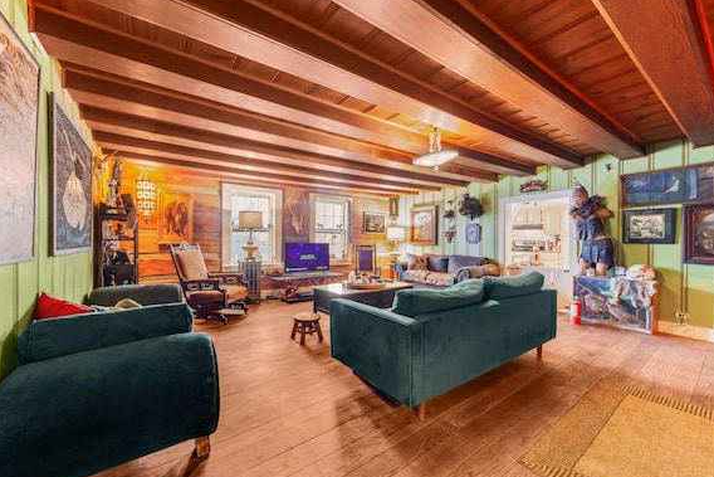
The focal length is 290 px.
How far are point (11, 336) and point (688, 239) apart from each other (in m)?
6.14

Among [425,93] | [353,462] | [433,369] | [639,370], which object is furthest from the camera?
[639,370]

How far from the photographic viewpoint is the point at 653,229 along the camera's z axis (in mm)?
4071

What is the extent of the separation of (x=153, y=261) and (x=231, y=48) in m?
4.22

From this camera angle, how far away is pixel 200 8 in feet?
4.44

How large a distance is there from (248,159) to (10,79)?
2887mm

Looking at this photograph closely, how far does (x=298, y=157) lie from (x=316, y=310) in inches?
82.4

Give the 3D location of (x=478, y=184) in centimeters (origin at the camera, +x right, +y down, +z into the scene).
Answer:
(237, -107, 602)

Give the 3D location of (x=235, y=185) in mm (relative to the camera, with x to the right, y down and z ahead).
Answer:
(-2266, -968, 5301)

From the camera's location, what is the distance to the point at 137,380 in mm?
1256

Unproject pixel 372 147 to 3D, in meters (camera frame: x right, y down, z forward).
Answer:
(0.18, -1.16, 3.83)

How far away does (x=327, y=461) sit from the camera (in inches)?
60.9

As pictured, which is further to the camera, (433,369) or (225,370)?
(225,370)

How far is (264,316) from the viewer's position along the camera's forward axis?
170 inches

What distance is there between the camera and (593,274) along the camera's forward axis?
4.33 m

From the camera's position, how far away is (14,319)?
128 centimetres

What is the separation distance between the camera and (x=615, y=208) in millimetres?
4367

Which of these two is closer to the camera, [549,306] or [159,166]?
[549,306]

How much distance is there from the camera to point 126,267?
121 inches

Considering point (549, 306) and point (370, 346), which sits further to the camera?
point (549, 306)

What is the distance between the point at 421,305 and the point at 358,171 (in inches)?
116

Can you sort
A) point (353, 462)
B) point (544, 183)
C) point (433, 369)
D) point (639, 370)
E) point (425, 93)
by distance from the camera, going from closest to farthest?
point (353, 462) < point (433, 369) < point (425, 93) < point (639, 370) < point (544, 183)

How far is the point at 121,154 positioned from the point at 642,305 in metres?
6.85
